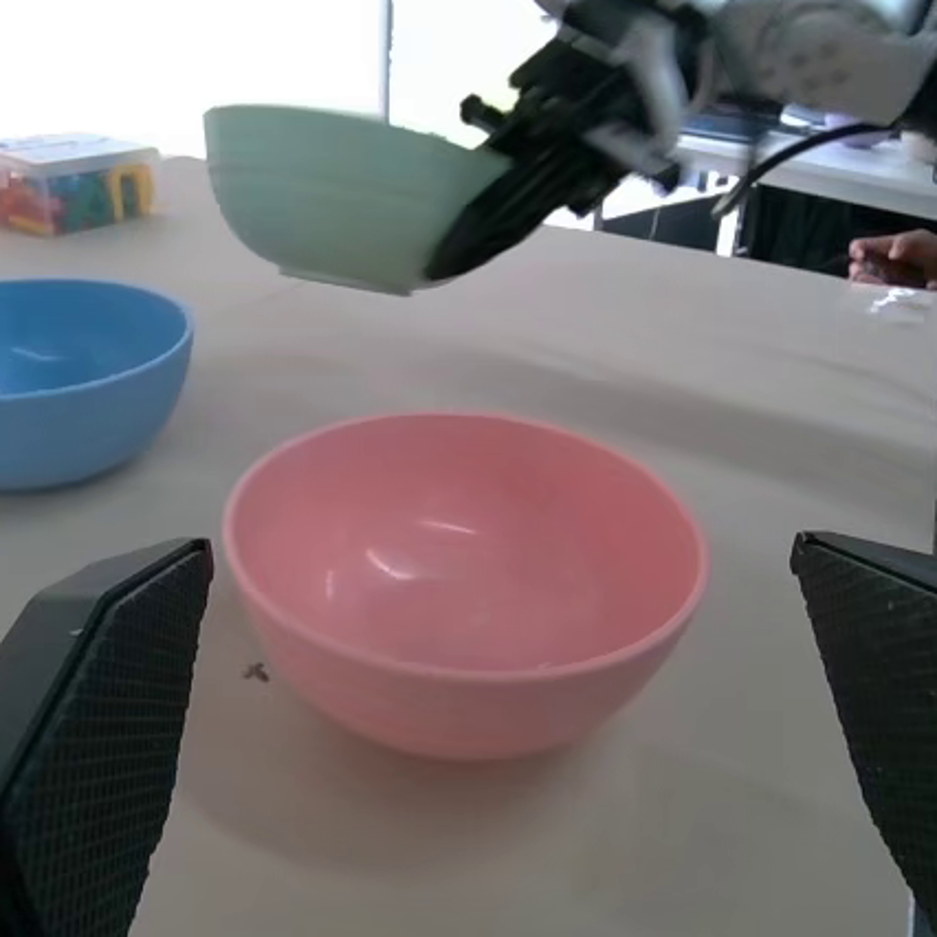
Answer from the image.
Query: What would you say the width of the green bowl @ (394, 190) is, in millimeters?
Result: 103 millimeters.
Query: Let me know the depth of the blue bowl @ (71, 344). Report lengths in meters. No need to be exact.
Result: 0.42 meters.
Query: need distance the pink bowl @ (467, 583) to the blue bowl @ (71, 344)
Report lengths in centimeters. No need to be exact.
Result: 24 centimeters.
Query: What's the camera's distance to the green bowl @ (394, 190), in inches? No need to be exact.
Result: 13 inches.
